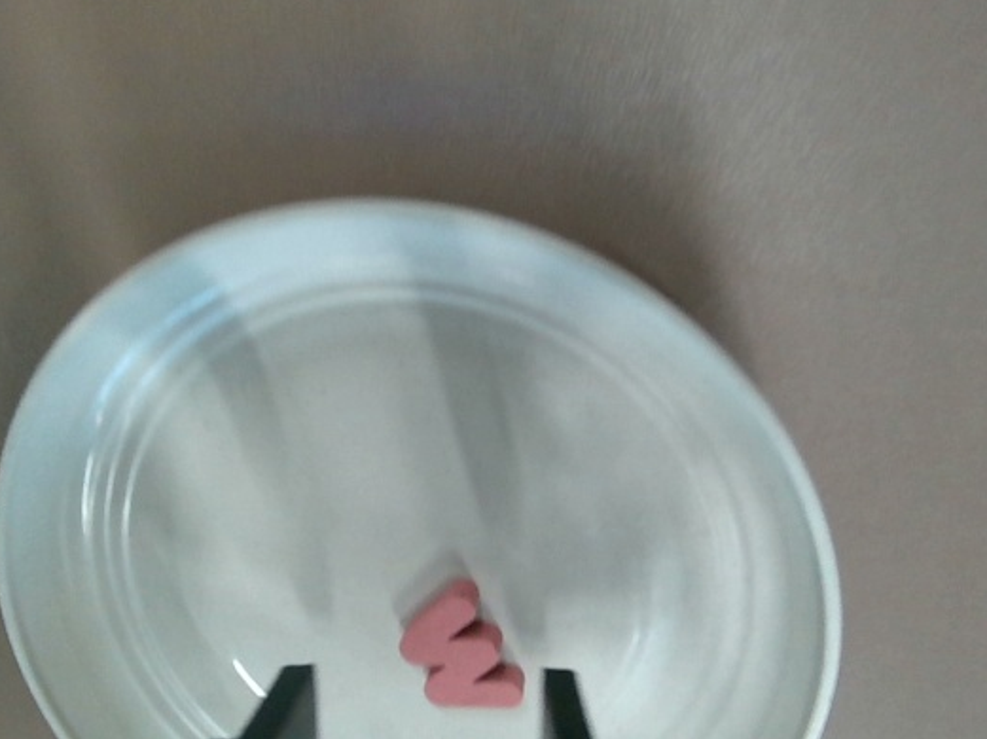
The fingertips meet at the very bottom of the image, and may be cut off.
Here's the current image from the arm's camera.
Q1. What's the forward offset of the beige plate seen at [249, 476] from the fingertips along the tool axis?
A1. 25 mm

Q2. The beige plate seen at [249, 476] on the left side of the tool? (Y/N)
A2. Y

